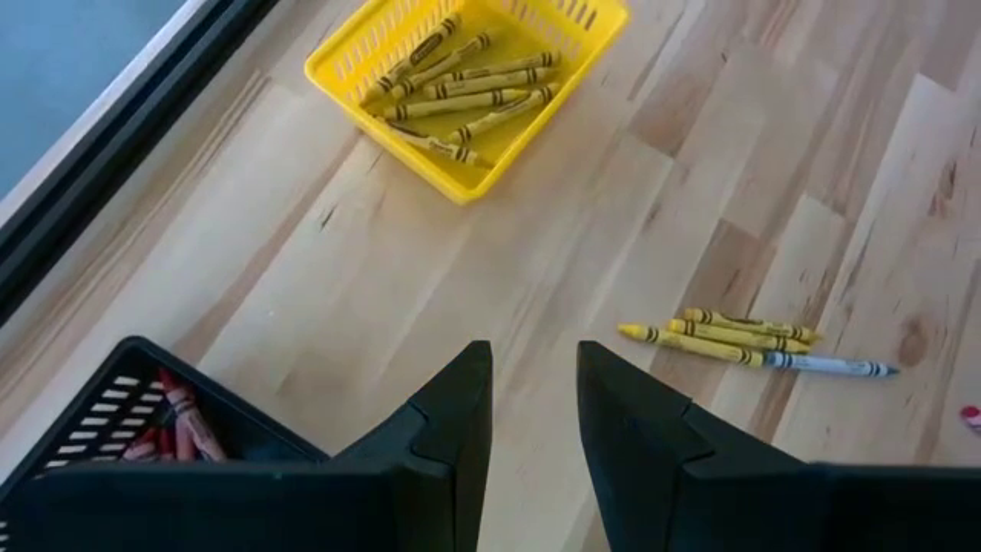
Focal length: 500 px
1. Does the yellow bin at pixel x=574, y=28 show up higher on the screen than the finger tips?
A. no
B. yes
B
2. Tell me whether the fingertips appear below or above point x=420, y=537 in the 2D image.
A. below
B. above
B
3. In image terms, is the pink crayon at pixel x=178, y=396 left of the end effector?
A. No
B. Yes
B
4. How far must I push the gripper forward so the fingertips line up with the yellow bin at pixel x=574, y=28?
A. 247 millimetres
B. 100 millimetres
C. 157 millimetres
A
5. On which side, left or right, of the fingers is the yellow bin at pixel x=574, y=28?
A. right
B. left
A
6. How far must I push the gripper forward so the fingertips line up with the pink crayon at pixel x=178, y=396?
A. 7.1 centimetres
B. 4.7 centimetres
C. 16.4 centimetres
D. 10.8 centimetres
D
